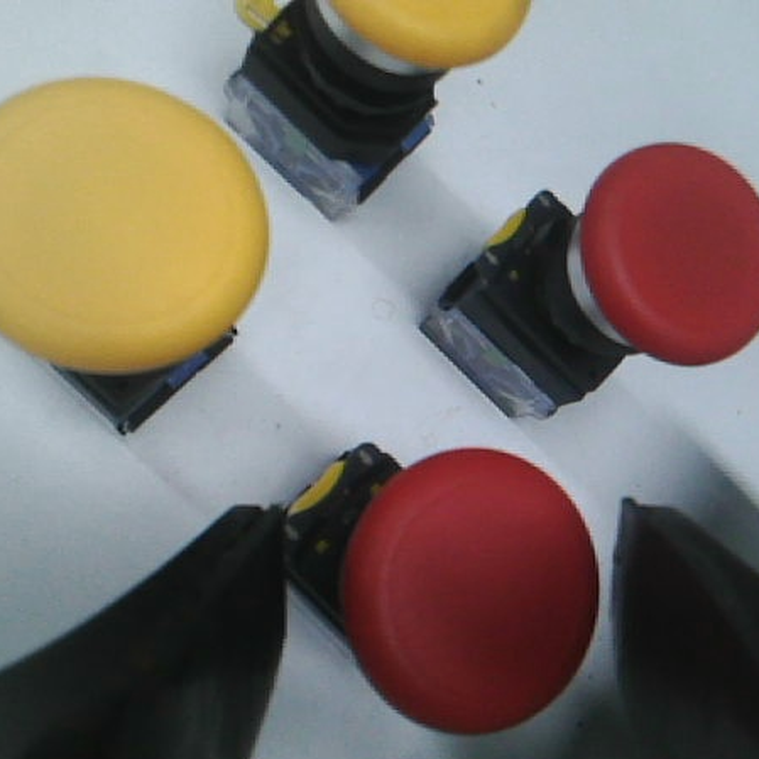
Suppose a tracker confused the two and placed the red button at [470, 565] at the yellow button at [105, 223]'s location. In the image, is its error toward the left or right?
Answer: left
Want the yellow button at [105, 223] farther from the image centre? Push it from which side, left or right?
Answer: right
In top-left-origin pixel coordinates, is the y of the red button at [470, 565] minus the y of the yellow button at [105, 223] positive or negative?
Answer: positive
